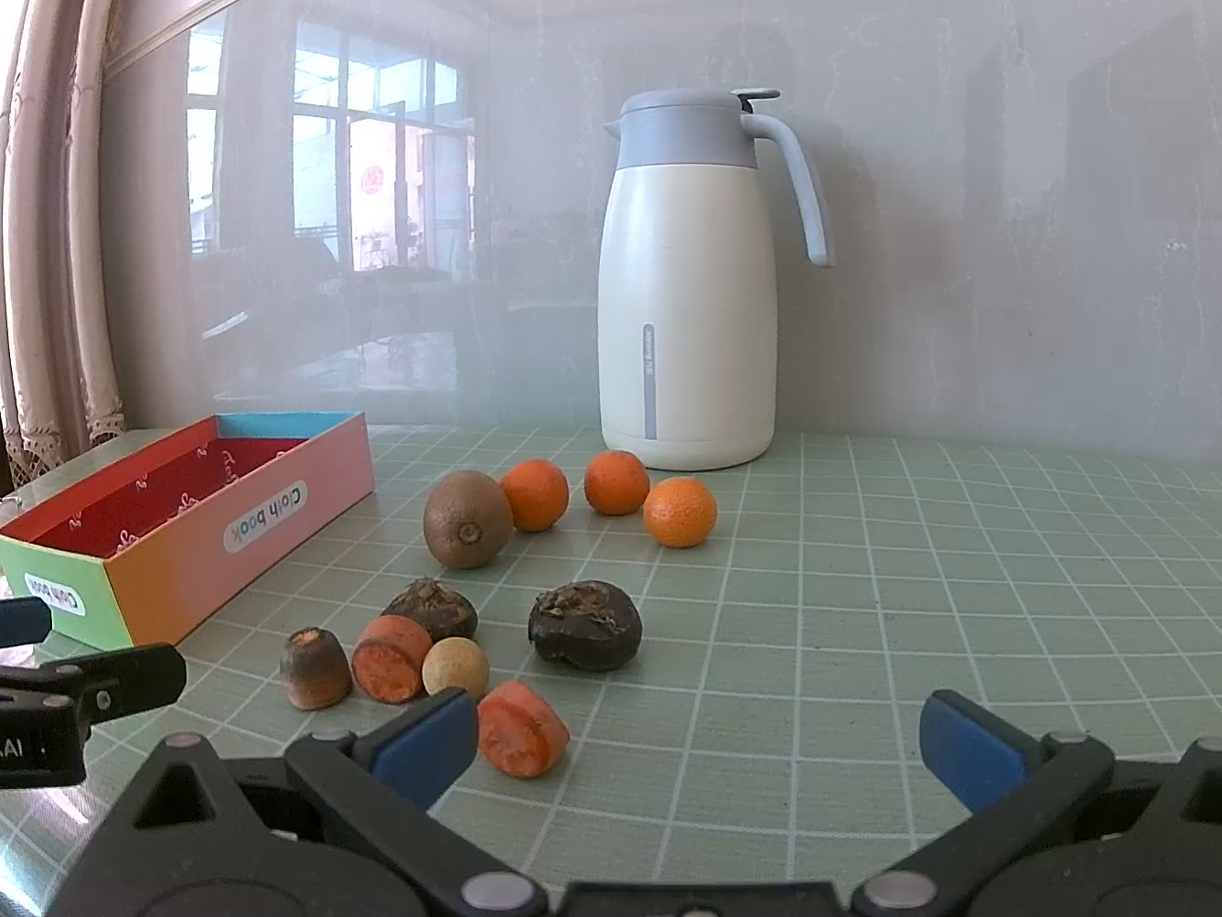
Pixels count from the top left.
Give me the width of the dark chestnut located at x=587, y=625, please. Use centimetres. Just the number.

4.5

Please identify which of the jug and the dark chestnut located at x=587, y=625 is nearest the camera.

dark chestnut

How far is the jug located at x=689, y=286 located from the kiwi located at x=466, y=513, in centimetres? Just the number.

21.3

